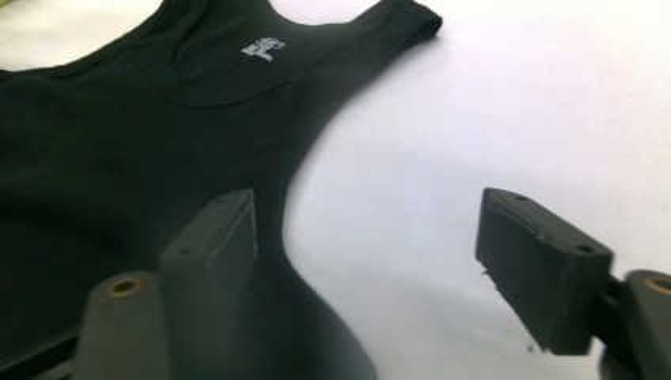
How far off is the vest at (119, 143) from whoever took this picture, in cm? 20.1 cm
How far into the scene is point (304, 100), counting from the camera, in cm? 20.8 cm
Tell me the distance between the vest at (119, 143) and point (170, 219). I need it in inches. 2.8 in
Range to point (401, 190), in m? 0.165 m
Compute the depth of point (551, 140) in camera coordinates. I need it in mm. 176 mm
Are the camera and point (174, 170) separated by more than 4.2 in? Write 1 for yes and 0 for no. 1
